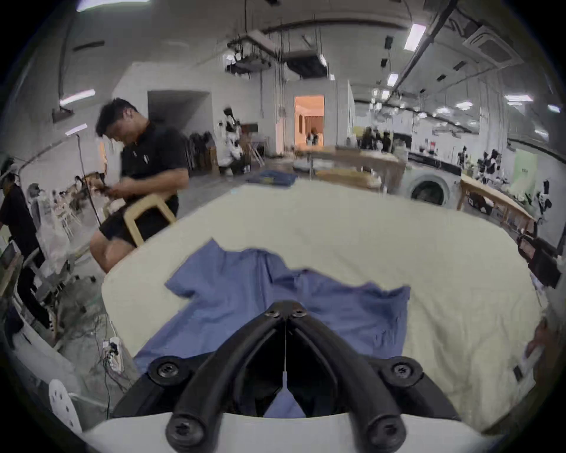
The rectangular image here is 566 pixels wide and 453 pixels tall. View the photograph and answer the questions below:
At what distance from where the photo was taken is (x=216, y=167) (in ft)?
14.12

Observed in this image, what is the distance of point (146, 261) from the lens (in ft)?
1.20

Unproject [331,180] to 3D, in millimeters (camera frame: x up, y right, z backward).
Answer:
(462, 479, -1570)

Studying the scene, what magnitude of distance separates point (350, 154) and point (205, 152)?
12.780 feet

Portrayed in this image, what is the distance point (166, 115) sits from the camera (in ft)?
13.36

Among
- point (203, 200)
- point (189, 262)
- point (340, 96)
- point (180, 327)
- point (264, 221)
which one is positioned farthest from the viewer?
point (340, 96)

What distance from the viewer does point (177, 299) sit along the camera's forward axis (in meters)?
0.28

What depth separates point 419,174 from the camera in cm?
103.2

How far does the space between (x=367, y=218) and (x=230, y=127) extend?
135.94 inches

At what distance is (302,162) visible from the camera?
10.913ft

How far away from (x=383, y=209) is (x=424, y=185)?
2.955 feet

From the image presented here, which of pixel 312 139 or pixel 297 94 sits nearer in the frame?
pixel 312 139

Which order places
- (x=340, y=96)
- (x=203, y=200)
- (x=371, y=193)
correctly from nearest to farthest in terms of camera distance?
(x=371, y=193), (x=203, y=200), (x=340, y=96)

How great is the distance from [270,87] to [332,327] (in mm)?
6521

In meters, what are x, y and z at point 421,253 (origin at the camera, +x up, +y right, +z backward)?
(-0.081, 0.429, -0.399)

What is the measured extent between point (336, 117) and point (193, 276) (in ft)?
20.81

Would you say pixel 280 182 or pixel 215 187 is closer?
pixel 280 182

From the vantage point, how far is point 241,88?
13.490ft

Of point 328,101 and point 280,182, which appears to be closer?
point 280,182

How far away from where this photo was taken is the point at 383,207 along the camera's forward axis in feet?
2.25

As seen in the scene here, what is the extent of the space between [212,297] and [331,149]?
1.51 m

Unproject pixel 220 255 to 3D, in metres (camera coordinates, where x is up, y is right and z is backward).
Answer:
(-0.069, -0.154, -0.388)

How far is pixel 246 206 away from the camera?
0.66 m
